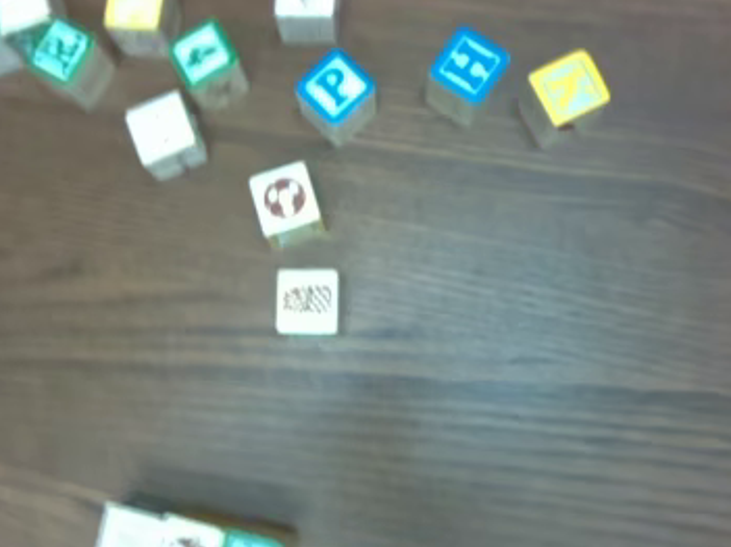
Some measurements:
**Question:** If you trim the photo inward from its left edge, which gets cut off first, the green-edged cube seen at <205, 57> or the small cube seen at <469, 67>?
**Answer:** The green-edged cube

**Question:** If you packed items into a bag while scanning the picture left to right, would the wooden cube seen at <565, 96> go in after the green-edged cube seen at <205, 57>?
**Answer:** Yes

